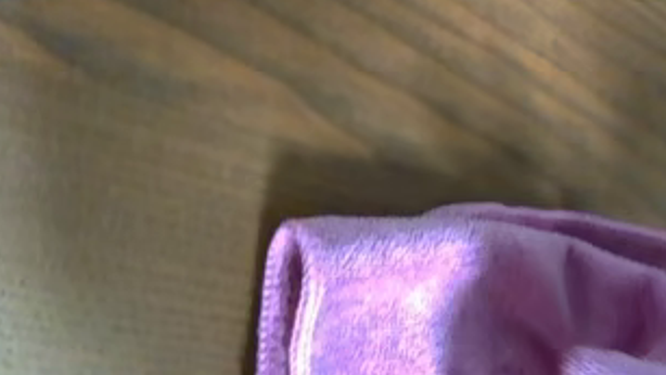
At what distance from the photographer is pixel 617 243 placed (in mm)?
230

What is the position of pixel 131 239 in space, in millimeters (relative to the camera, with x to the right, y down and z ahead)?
(-50, 13, 181)

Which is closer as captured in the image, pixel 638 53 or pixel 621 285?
pixel 621 285

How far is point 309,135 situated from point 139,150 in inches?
1.84

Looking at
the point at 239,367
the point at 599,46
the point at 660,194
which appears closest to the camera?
the point at 239,367

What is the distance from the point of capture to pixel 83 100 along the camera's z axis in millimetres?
172

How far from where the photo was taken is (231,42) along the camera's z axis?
187 mm

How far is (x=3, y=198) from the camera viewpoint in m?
0.166

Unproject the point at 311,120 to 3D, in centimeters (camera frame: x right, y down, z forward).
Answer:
(-0.6, -1.9, 20.0)

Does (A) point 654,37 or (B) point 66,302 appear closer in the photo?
(B) point 66,302

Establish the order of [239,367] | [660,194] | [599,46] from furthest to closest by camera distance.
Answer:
[660,194]
[599,46]
[239,367]

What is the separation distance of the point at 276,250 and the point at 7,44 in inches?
3.03

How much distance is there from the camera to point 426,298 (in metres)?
0.182

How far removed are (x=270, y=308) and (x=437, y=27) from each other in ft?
0.332

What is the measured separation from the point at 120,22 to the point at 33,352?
8.1 cm

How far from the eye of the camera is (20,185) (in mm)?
168

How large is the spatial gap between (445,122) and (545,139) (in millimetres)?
44

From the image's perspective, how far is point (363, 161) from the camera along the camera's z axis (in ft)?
0.687

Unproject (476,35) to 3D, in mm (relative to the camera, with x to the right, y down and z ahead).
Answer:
(46, -49, 224)

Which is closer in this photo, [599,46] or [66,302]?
[66,302]

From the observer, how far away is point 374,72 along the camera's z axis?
8.20 inches

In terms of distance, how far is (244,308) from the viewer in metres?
0.197
